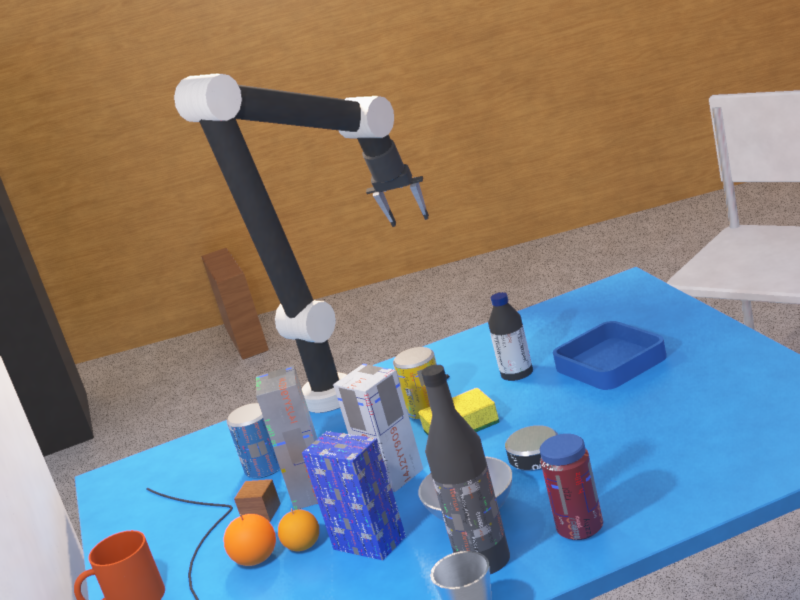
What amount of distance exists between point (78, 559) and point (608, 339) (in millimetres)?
1050

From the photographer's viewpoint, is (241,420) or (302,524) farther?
(241,420)

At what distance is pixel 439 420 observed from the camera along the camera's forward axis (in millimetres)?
1495

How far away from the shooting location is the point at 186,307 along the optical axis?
4.892 m

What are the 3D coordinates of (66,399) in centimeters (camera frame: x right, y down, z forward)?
(-119.5, 35.7, 412.0)

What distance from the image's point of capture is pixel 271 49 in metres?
4.540

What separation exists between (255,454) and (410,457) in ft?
0.929

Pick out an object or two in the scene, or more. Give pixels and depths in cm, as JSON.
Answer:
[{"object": "box", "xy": [288, 430], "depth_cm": 178.8}]

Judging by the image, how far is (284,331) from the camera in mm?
2102

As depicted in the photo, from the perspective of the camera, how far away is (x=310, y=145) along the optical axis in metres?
4.692

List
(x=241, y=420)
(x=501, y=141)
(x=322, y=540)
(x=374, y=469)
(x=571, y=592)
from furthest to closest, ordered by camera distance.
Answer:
1. (x=501, y=141)
2. (x=241, y=420)
3. (x=322, y=540)
4. (x=374, y=469)
5. (x=571, y=592)

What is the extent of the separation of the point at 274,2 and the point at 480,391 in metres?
2.902

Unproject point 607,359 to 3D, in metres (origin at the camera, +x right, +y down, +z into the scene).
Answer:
(0.368, 0.105, 2.038)

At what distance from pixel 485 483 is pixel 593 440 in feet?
1.129

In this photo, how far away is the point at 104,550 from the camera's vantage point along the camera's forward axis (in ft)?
5.638

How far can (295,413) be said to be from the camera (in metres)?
1.779

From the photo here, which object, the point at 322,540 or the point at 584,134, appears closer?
the point at 322,540

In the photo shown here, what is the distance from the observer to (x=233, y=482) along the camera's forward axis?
6.477ft
